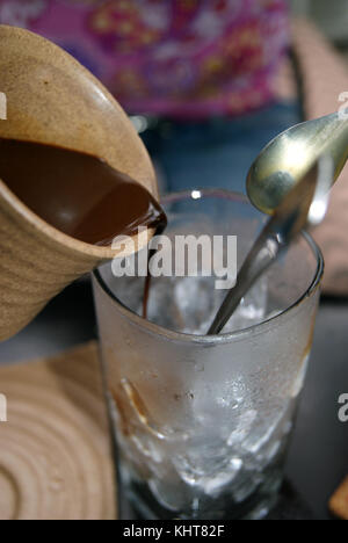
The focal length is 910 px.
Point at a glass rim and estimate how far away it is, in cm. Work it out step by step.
Location: (230, 334)
Opposite edges: (116, 304), (323, 262)
Span in pixels = √((323 - 116)² + (304 - 262)²) = 211 px
Real span ≈ 7.4 cm
Distance = focal length · real span / span in pixels = 910 · 7.4 / 211 = 31.9 cm
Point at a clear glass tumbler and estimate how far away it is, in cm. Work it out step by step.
Location: (208, 381)
Opposite edges: (185, 518), (231, 193)
Span in pixels = √((231 - 185)² + (518 - 193)²) = 328 px
Real span ≈ 13.0 cm
Distance = focal length · real span / span in pixels = 910 · 13.0 / 328 = 36.1 cm
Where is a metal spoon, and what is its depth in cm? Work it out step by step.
Location: (282, 232)
Opposite edges: (208, 334), (331, 158)
Span in pixels = √((331 - 208)² + (334 - 158)²) = 215 px
Real span ≈ 7.1 cm
Distance = focal length · real span / span in pixels = 910 · 7.1 / 215 = 30.1 cm
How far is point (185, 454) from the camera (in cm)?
36.0
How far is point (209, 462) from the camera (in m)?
0.36
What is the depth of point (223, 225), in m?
0.39
